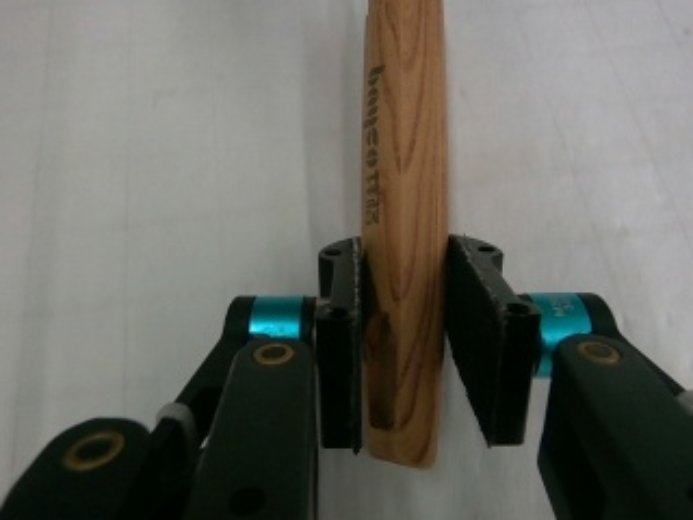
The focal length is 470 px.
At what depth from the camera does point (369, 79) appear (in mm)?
102

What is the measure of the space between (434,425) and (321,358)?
0.031 m

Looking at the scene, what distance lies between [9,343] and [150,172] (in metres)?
0.053

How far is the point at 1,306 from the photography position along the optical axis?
114 mm

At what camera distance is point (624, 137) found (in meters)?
0.131

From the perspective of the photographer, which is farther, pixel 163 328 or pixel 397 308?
pixel 163 328

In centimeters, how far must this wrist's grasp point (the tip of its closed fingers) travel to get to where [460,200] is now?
3.1

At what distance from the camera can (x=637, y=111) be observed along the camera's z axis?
0.440 feet

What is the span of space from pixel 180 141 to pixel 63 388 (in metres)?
0.068

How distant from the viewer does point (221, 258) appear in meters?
0.118

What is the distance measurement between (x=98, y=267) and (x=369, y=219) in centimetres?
7.1

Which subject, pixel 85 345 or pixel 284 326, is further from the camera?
pixel 85 345

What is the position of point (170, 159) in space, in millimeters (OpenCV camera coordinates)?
(-48, -27, 128)

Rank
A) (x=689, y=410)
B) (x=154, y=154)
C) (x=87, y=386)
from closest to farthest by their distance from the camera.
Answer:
(x=689, y=410) < (x=87, y=386) < (x=154, y=154)

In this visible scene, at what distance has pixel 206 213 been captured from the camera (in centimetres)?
12.3

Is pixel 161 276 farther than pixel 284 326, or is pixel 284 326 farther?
pixel 161 276

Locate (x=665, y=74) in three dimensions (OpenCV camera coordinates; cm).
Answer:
(9.6, -5.6, 13.9)

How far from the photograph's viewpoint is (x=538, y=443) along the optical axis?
0.098m

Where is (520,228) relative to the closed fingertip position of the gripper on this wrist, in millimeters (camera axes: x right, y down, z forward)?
(34, -15, 9)

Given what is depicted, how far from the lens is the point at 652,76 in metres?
0.138

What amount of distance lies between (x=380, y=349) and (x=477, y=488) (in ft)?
0.138

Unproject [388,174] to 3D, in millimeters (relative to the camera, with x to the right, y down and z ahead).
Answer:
(8, -17, 91)

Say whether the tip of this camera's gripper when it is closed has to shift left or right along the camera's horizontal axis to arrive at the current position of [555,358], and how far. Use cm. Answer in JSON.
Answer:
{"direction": "right", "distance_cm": 1.8}

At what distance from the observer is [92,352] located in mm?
110

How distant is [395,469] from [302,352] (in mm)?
53

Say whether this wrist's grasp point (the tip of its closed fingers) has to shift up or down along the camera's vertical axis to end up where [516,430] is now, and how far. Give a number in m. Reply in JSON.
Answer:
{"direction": "down", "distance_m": 0.020}

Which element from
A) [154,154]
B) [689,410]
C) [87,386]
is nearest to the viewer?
[689,410]
